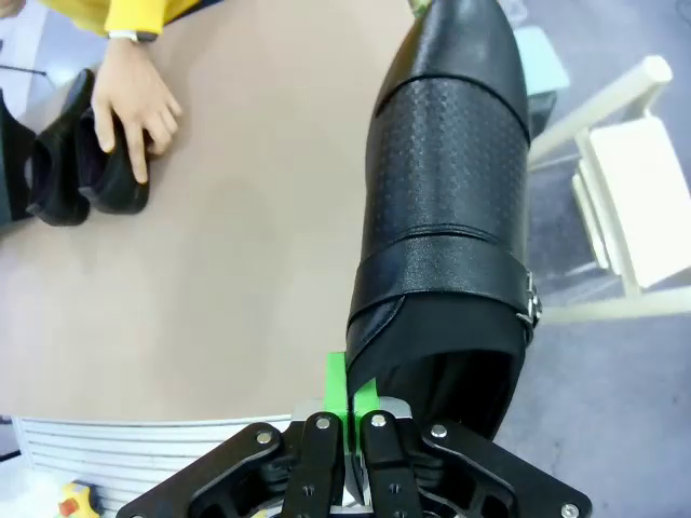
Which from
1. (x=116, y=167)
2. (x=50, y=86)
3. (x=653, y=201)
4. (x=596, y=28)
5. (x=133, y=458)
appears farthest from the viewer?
(x=50, y=86)

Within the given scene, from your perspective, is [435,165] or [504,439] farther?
[504,439]

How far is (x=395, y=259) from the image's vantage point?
13.7 centimetres

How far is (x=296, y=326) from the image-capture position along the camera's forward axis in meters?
0.449

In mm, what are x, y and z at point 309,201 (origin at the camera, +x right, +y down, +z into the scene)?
(-41, -76, 451)

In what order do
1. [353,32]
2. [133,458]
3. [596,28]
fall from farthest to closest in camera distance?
[596,28] > [133,458] > [353,32]

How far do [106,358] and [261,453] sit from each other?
1.698 ft

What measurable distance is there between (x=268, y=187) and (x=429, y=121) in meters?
0.336

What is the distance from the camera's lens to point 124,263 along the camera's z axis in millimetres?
493

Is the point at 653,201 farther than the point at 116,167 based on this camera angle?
Yes

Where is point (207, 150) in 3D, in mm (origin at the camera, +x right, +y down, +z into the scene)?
(-177, -151, 475)

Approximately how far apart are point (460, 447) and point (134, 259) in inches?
20.00

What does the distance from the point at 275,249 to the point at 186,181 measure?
15.8 centimetres

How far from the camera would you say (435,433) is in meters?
0.109

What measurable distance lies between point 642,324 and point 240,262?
144.8 cm

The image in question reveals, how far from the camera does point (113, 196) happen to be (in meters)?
0.424

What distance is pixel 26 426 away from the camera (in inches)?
27.77

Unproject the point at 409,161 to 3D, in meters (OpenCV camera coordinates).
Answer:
(0.025, -0.041, 0.148)

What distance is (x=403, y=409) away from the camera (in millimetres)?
125

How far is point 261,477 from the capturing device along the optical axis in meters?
0.104

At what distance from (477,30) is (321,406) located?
0.180 metres

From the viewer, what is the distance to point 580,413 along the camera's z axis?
3.911ft

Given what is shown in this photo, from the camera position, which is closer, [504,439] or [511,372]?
[511,372]
